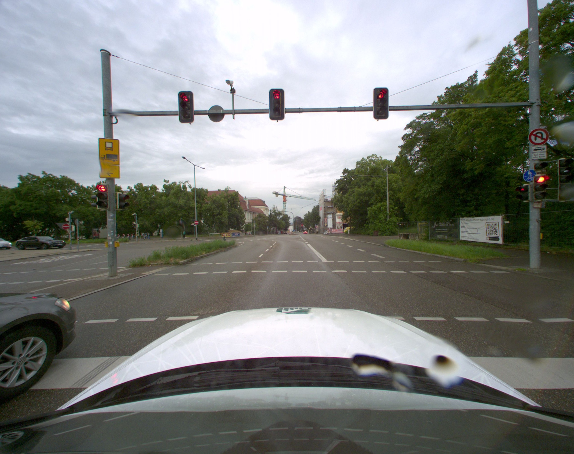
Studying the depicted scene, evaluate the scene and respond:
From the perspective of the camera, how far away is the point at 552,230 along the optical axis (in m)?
11.1

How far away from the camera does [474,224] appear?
15.5m

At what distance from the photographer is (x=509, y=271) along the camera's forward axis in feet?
24.4

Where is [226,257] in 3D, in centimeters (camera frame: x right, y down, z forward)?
(-345, 170, 1156)

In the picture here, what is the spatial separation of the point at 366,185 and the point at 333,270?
114 feet

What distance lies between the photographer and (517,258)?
30.7 ft

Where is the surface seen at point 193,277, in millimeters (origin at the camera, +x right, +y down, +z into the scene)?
(-3159, 1645, 6968)

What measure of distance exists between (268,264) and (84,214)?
2089 inches

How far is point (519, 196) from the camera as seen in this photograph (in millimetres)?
7739

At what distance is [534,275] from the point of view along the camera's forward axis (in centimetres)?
672

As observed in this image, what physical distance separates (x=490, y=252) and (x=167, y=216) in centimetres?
6328

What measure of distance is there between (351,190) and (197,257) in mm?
35452

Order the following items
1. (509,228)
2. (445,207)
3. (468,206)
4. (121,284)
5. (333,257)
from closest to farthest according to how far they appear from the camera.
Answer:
(121,284), (333,257), (509,228), (468,206), (445,207)

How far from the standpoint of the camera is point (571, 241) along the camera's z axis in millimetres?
10259

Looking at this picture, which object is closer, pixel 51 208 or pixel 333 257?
pixel 333 257

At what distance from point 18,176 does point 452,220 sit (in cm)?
6924

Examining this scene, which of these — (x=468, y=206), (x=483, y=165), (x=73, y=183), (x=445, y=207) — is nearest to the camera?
(x=483, y=165)

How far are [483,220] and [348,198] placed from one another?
2592cm

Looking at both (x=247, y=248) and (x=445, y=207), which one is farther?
(x=445, y=207)

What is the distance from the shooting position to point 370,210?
113 ft

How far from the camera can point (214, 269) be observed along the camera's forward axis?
8.23 metres

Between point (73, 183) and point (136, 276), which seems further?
point (73, 183)

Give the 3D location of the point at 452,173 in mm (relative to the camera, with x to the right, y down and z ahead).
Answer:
(11902, -3760, 15795)
